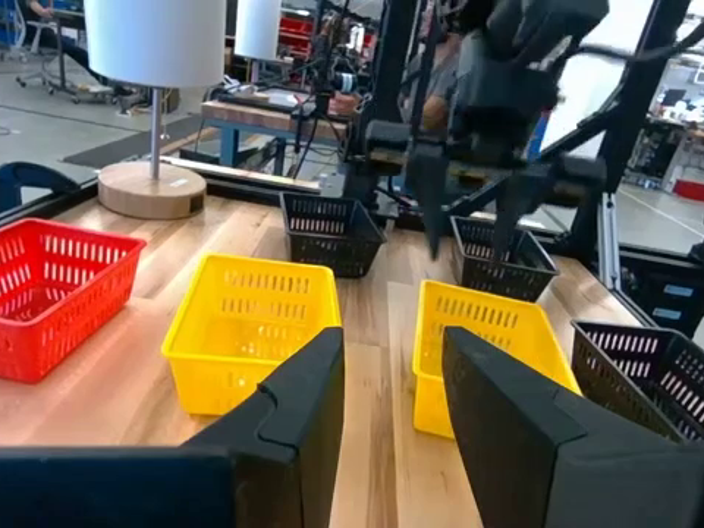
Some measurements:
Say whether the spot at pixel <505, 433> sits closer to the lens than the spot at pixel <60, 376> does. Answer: Yes.
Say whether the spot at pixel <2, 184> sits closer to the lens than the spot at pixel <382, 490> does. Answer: No.
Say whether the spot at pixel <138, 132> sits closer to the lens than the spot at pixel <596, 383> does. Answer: No.
